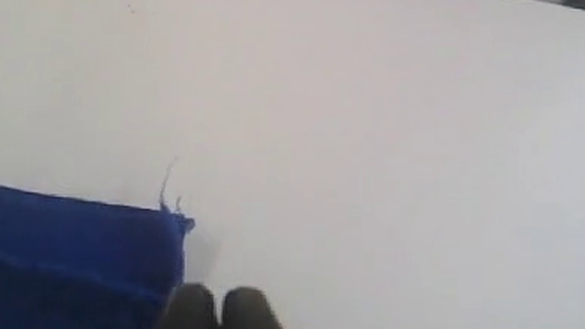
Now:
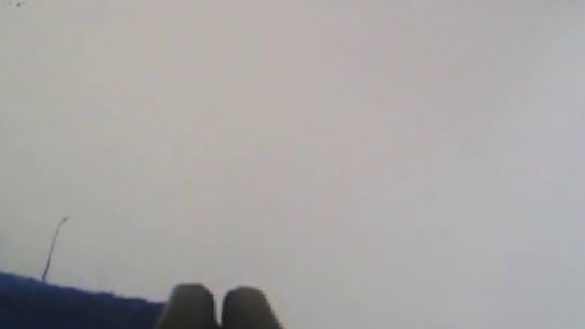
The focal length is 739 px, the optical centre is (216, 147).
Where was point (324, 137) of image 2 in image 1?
[346, 115]
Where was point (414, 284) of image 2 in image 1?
[402, 215]
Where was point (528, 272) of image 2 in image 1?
[484, 211]
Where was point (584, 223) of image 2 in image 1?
[530, 179]
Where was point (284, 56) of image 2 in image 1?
[322, 56]
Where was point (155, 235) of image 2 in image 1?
[228, 176]
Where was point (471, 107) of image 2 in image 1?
[457, 96]
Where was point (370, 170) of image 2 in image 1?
[378, 139]
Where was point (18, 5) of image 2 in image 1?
[133, 16]
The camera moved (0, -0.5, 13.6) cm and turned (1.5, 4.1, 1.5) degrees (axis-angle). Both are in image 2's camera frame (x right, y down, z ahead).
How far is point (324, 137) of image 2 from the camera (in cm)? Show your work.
Same point in image 1: (346, 115)
Lens distortion: small
Corrected for the turn = (346, 115) rotated by (-1.5, -4.1, -1.5) degrees = (291, 132)
Shift in x = 291 - 324 = -33 px
Pixels from centre = 291 - 216 = 75 px
Depth = (focal length * move right - pixels from centre * move ahead) / shift = (739 * 0 - 75 * 13.6) / (-33) = (0 - 1020) / (-33) = -1020 / (-33) = 30.9 cm
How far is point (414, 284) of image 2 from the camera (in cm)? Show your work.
Same point in image 1: (402, 215)
Lens distortion: small
Corrected for the turn = (402, 215) rotated by (-1.5, -4.1, -1.5) degrees = (349, 229)
Shift in x = 349 - 414 = -65 px
Pixels from centre = 349 - 216 = 133 px
Depth = (focal length * move right - pixels from centre * move ahead) / shift = (739 * 0 - 133 * 13.6) / (-65) = (0 - 1808.8) / (-65) = -1808.8 / (-65) = 27.8 cm
